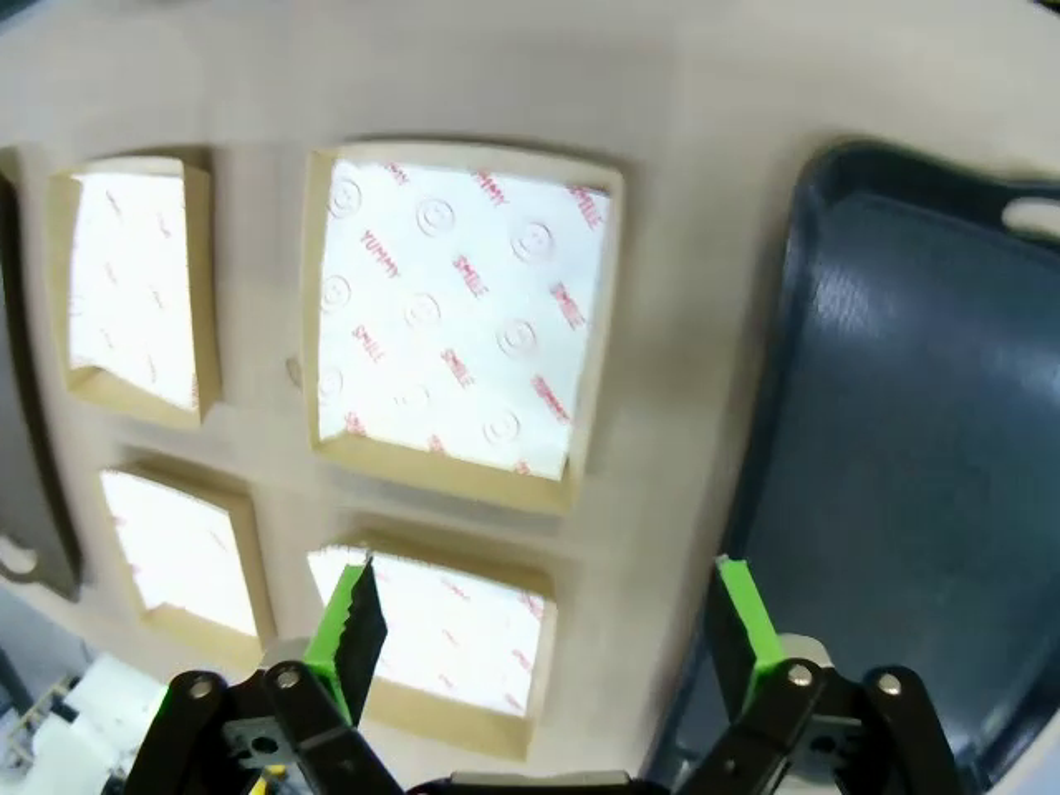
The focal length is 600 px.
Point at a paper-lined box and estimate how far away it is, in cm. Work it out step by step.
Position in the image: (456, 323)
Opposite edges: (305, 302), (607, 342)
Apparent size = sqrt((607 - 305)^2 + (342 - 302)^2) = 305 px
True size ≈ 13.8 cm
Depth = focal length * true size / apparent size = 600 * 13.8 / 305 = 27.1 cm
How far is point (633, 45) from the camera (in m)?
0.211
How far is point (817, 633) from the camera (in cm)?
29.0
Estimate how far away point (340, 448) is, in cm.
29.2
